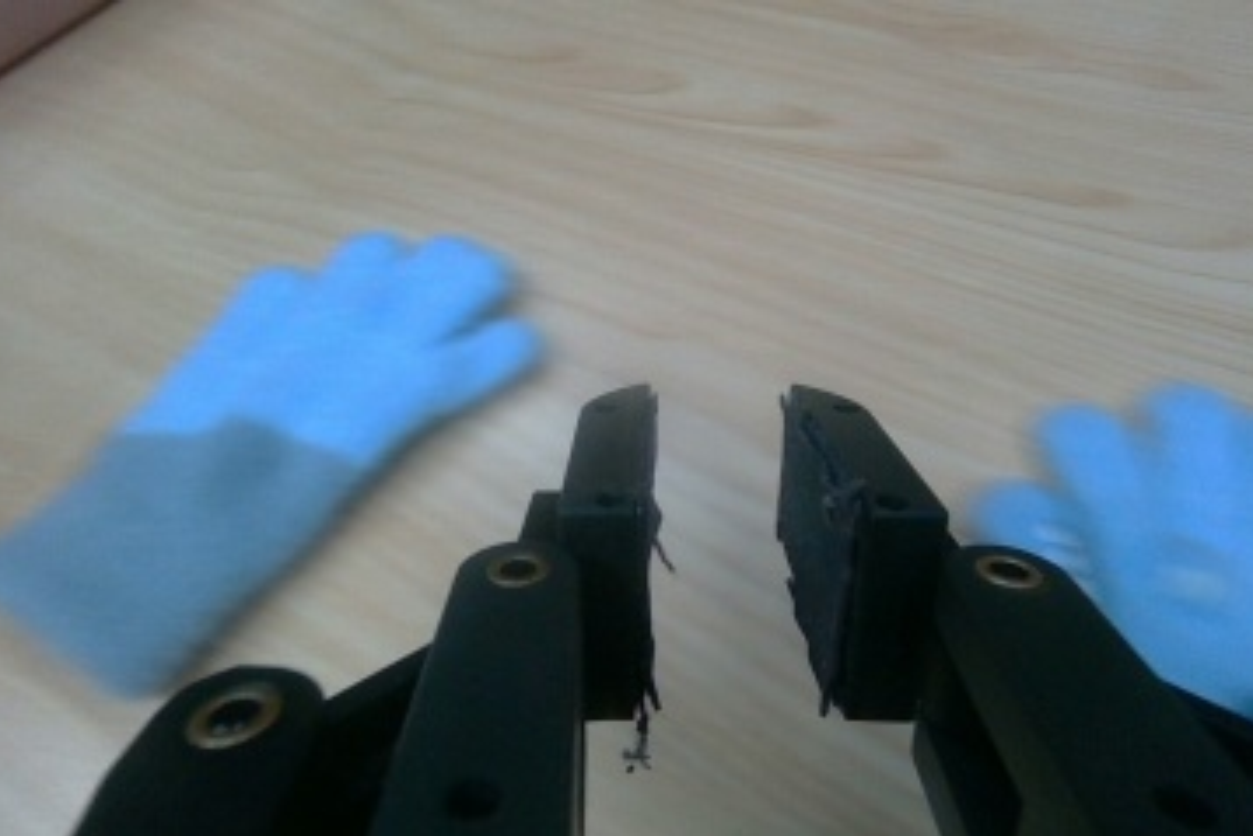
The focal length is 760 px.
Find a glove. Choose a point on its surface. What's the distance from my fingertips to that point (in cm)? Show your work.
Where the fingertips would meet: at (702, 477), depth: about 11.2 cm
Glove: at (362, 348), depth: about 18.4 cm
Forward = object depth - fingertip depth = 18.4 - 11.2 = 7.2 cm
Right of the fingertips: about -7.7 cm
Down from the fingertips: about -2.6 cm
Distance = sqrt(forward^2 + right^2 + down^2) = sqrt(7.2^2 + (-7.7)^2 + (-2.6)^2) = 10.9 cm
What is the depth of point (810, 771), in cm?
13.5
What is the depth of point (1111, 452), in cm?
15.5
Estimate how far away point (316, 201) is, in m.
0.23
